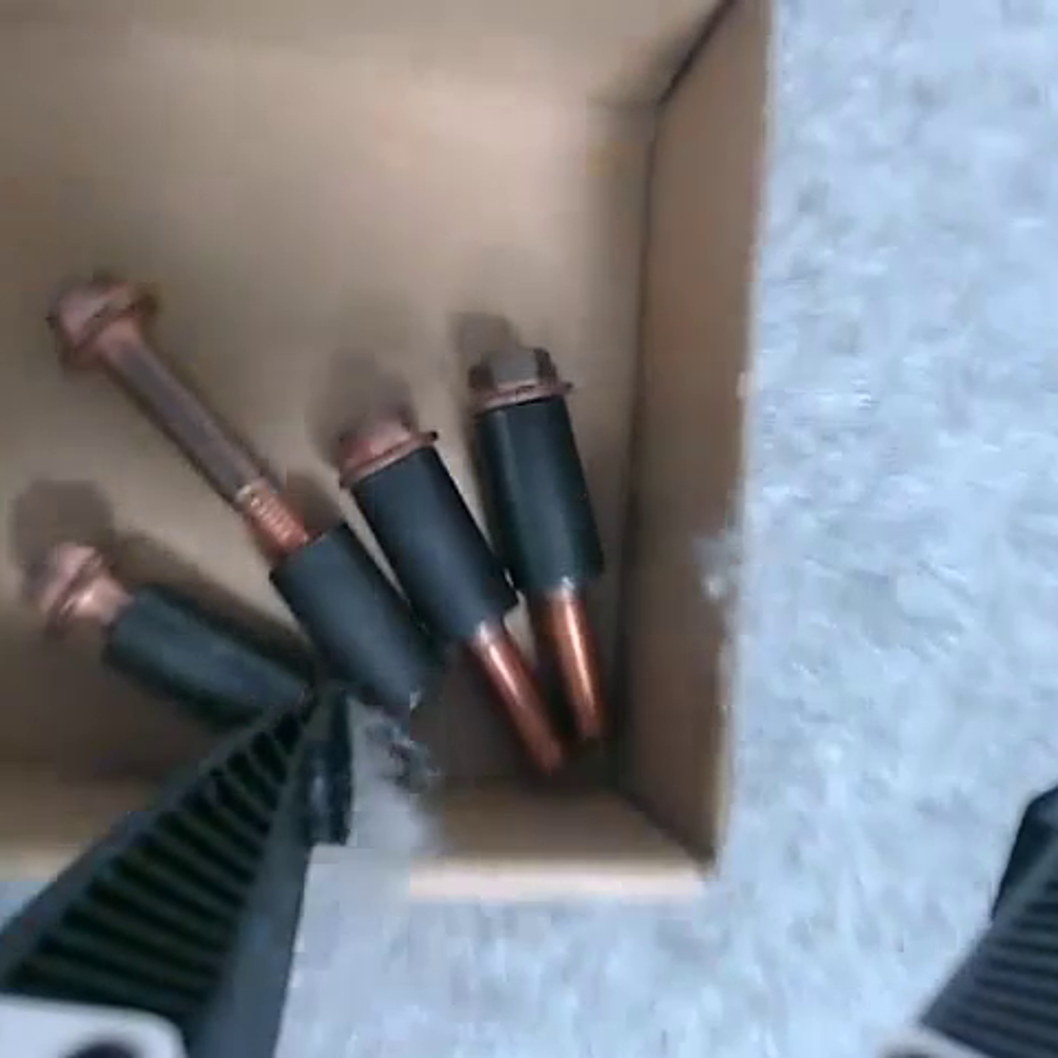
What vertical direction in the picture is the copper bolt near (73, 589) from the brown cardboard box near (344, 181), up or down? down
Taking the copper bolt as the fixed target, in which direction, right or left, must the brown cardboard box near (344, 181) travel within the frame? left
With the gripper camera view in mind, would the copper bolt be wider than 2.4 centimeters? no
